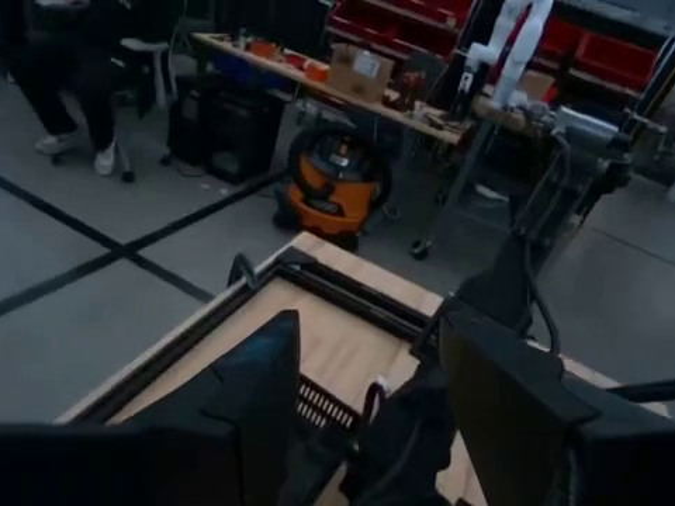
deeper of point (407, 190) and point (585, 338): point (407, 190)
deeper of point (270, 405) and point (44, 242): point (44, 242)
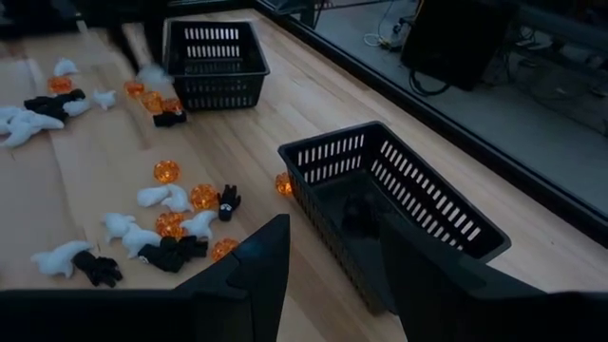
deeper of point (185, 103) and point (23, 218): point (185, 103)
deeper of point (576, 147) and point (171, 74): point (576, 147)
